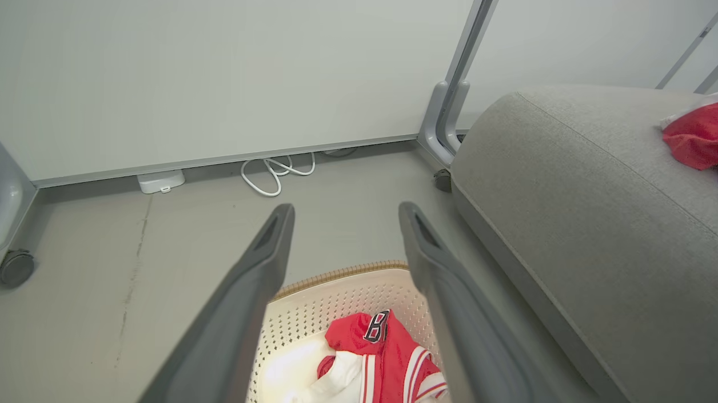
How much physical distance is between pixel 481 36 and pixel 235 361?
837 mm

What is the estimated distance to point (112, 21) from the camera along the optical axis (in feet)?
1.301

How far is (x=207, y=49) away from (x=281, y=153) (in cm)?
27.7

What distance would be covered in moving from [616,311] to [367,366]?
33.8cm

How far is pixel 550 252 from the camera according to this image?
0.440 meters

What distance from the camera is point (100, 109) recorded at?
0.475 m

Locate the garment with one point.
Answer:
[385,354]

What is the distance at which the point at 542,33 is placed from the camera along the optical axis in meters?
0.737

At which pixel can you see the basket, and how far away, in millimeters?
(310, 325), 438 millimeters

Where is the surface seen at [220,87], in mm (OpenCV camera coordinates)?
(-272, -224, 531)

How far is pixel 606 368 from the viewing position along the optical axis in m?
0.377

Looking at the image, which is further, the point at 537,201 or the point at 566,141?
the point at 537,201

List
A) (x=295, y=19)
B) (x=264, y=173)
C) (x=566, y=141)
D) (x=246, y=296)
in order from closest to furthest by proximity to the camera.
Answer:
(x=246, y=296)
(x=566, y=141)
(x=295, y=19)
(x=264, y=173)

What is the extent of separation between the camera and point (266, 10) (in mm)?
470

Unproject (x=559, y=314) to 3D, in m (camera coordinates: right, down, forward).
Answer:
(0.318, 0.180, 0.442)

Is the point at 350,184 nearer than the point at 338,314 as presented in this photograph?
No

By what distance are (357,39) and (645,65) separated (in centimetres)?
118.9

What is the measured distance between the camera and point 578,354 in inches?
16.74

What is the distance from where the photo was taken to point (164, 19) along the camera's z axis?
0.422m
